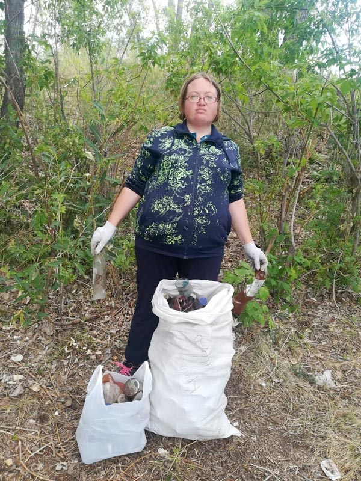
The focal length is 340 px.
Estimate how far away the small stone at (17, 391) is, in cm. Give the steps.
Edges: (21, 384), (10, 397)
Real size ≈ 9.5 cm
Apparent size = √((21 - 10)² + (397 - 384)²) = 17 px
Distance from the camera = focal length × real size / apparent size = 340 × 9.5 / 17 = 190.0 cm
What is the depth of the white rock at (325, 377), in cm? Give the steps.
Edges: (314, 381), (334, 381)
Real size ≈ 12.2 cm
Apparent size = 334 - 314 = 20 px
Distance from the camera = focal length × real size / apparent size = 340 × 12.2 / 20 = 207.4 cm
